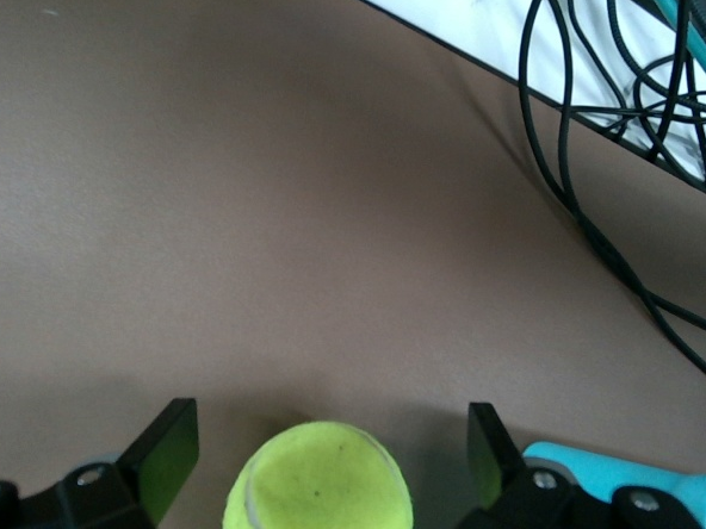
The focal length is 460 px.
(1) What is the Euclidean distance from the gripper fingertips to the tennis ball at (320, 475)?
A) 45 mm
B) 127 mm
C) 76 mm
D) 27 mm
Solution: D
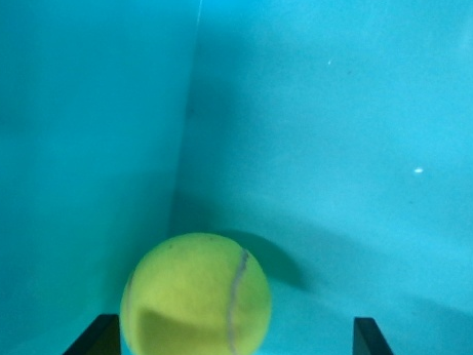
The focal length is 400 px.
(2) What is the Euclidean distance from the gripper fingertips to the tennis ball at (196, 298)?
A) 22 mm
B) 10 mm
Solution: A
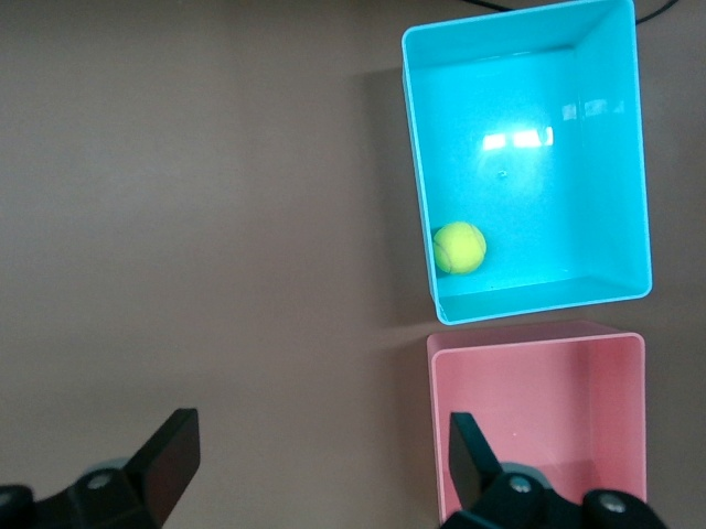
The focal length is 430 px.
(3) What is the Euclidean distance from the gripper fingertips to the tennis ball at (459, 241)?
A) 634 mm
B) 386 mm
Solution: B
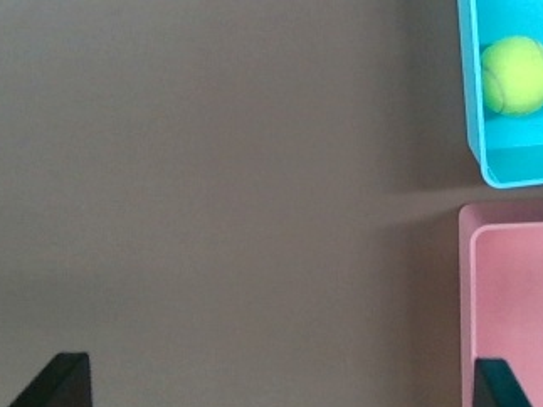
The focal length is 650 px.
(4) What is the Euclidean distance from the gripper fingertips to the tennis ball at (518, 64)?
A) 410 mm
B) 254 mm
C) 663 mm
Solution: A
